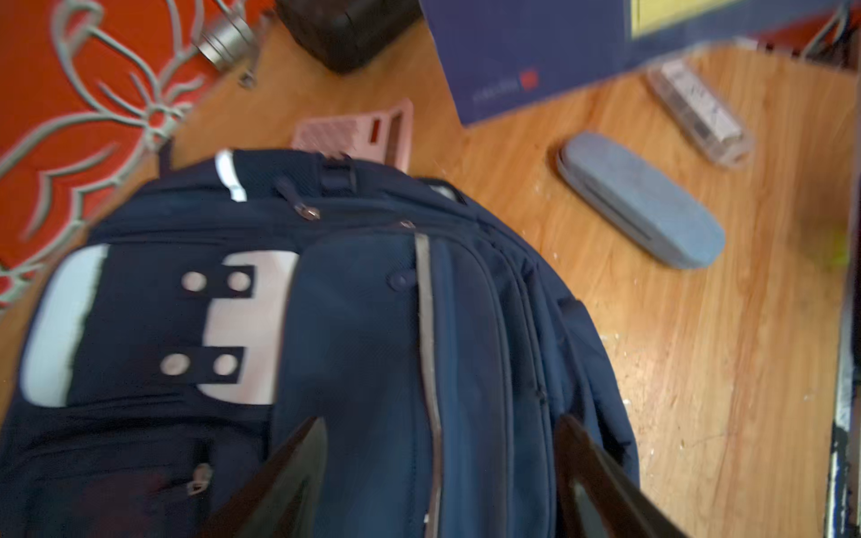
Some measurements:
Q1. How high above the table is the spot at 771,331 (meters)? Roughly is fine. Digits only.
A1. 0.00

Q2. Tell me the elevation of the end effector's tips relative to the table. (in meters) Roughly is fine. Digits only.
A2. 0.17

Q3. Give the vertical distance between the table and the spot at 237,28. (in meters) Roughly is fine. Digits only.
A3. 0.04

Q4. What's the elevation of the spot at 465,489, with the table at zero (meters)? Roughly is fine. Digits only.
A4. 0.07

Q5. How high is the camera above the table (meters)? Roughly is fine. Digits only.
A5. 0.28

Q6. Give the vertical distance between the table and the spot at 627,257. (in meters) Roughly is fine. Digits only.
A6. 0.00

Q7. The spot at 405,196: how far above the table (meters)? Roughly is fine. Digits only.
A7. 0.06

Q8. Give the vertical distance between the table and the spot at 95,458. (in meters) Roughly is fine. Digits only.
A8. 0.05

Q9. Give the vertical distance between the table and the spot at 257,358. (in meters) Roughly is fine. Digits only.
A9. 0.05

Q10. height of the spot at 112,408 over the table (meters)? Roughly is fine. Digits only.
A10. 0.06

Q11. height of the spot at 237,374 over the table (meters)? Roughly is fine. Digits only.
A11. 0.05

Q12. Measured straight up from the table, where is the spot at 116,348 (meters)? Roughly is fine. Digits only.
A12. 0.06

